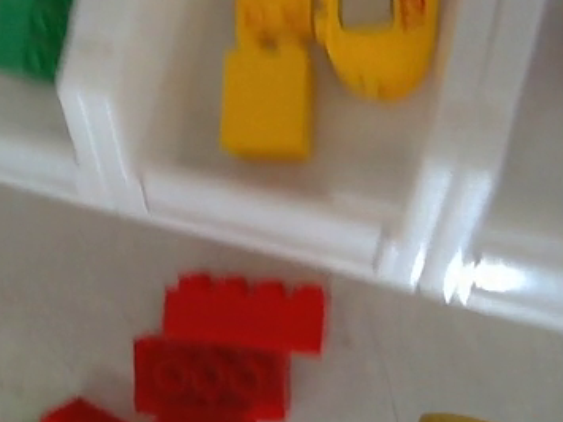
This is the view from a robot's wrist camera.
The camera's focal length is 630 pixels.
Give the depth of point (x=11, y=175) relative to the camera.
By my estimate, point (x=11, y=175) is 0.256 m from the camera.
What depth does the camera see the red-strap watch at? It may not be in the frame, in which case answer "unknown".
unknown
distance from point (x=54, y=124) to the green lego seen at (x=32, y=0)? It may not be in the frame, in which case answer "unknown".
Measured point to point, point (x=54, y=124) and the green lego seen at (x=32, y=0) are 0.058 m apart.
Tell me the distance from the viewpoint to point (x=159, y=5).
The camera sees point (x=159, y=5) at a depth of 0.221 m.
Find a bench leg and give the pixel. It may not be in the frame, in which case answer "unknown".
unknown
